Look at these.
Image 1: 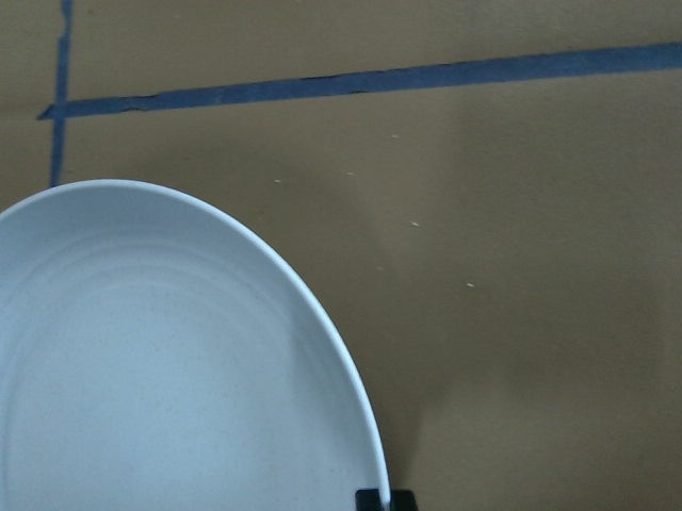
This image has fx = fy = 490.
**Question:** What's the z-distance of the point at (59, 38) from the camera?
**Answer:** 31.1 cm, roughly.

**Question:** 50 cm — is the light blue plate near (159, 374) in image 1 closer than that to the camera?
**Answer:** yes

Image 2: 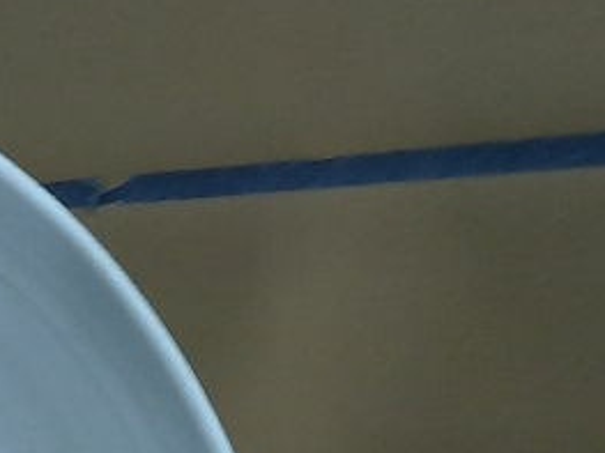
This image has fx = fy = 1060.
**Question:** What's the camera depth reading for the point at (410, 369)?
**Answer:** 31.4 cm.

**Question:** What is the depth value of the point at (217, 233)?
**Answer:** About 32.8 cm.

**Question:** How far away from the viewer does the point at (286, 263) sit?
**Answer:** 32.3 cm from the camera.

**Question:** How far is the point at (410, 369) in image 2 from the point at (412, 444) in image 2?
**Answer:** ~2.2 cm

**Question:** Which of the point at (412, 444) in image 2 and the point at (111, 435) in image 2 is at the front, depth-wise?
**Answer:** Going with the point at (111, 435) in image 2.

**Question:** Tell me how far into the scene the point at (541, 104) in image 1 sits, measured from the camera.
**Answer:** 21.0 cm from the camera.

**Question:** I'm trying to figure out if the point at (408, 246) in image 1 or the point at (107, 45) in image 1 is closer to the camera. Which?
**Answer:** Closer: the point at (408, 246) in image 1

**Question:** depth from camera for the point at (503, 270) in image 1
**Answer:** 21.0 cm or so.

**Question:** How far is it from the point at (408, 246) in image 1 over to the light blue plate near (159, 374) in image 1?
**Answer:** That's roughly 12.4 cm.

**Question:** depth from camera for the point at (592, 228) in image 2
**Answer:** 30.3 cm.

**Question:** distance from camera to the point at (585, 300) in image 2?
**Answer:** 30.4 cm or so.

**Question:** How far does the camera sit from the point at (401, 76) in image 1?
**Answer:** Estimated at 23.0 cm.

